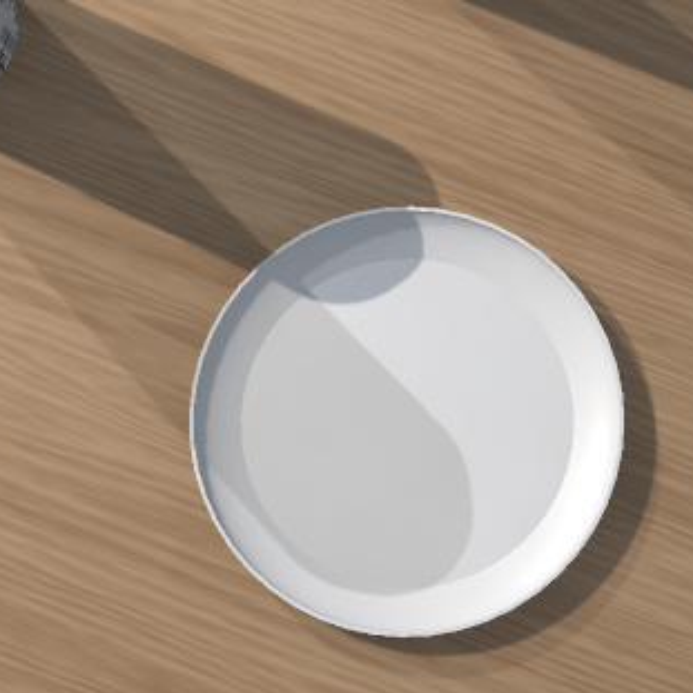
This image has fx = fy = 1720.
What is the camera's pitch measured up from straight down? 11°
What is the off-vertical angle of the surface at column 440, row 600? 69°
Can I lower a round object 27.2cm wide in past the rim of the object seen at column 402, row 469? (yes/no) no
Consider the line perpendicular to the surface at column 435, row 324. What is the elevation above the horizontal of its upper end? 90°
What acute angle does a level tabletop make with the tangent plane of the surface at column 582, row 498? 25°
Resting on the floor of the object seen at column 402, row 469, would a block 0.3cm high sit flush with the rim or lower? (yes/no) yes
